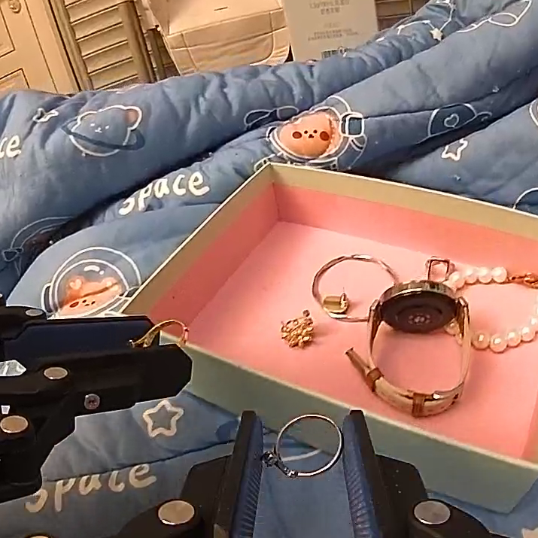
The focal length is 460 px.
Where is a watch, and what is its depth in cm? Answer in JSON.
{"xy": [428, 305], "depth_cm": 22.4}
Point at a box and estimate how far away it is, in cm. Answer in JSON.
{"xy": [244, 272], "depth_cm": 30.0}
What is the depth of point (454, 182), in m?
0.326
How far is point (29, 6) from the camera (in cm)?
142.7
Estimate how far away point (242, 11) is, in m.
1.012
